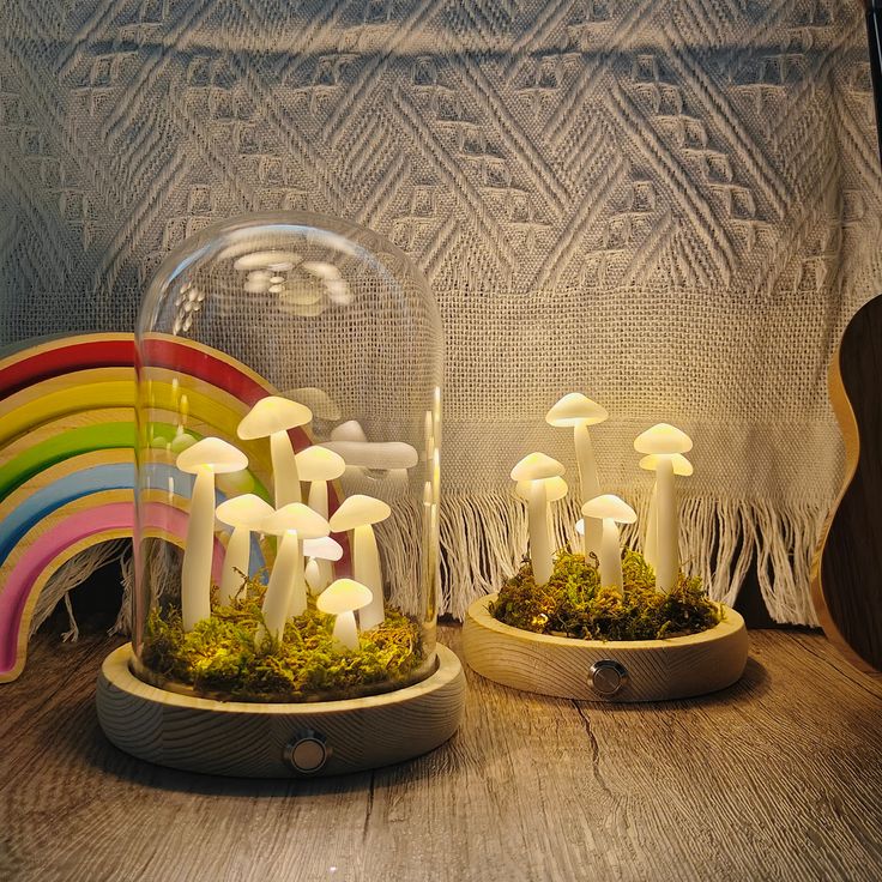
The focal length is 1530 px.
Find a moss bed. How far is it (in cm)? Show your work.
Pixel: (277, 660)
Endpoints: (143, 648), (423, 658)
Span in pixels = √((423 - 143)² + (658 - 648)²) = 280 px
True span ≈ 9.1 cm
Distance = focal length × true span / span in pixels = 1530 × 9.1 / 280 = 49.7 cm
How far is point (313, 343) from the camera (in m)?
0.533
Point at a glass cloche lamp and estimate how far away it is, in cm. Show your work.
Pixel: (284, 507)
Endpoints: (279, 775), (294, 215)
Span in pixels = √((294 - 279)² + (775 - 215)²) = 560 px
True span ≈ 19.5 cm
Distance = focal length × true span / span in pixels = 1530 × 19.5 / 560 = 53.3 cm
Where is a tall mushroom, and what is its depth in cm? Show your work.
Pixel: (201, 521)
Endpoints: (189, 629), (213, 438)
Span in pixels = √((213 - 189)² + (629 - 438)²) = 193 px
True span ≈ 6.6 cm
Distance = focal length × true span / span in pixels = 1530 × 6.6 / 193 = 52.3 cm
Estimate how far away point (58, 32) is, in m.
0.654
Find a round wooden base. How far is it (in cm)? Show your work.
Pixel: (277, 726)
Endpoints: (101, 726), (457, 726)
Span in pixels = 457 - 101 = 356 px
True span ≈ 11.2 cm
Distance = focal length × true span / span in pixels = 1530 × 11.2 / 356 = 48.1 cm
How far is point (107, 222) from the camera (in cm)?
65.4
